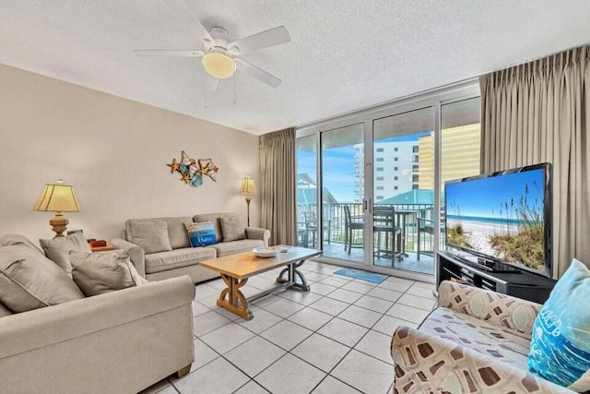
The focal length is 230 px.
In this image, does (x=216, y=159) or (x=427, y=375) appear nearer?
(x=427, y=375)

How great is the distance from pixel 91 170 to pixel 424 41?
3882 mm

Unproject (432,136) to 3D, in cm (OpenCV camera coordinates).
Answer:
(184, -81, 311)

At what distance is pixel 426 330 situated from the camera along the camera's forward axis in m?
1.22

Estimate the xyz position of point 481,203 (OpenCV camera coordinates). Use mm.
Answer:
(1602, 55, 2002)

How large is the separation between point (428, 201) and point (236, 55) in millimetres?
2901

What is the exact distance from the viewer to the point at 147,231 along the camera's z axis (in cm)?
303

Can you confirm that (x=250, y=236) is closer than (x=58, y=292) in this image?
No

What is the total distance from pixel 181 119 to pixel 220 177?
1.14 metres

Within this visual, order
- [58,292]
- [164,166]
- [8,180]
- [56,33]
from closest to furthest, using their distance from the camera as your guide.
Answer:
[58,292] < [56,33] < [8,180] < [164,166]

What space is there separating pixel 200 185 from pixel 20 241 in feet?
7.86

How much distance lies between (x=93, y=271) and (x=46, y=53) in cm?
229

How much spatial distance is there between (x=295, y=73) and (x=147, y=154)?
95.6 inches

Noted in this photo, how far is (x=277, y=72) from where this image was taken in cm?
247

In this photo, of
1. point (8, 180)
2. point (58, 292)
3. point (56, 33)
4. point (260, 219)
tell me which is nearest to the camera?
point (58, 292)

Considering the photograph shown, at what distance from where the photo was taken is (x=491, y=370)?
73 cm

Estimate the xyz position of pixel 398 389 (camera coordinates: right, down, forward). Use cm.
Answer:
(42, 78, 95)

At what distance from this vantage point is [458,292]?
57.8 inches

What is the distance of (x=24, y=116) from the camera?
2480 millimetres

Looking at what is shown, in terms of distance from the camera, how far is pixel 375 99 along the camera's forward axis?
3215 millimetres

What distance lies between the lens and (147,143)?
338cm

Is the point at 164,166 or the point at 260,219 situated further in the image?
the point at 260,219

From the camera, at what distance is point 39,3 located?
161 cm
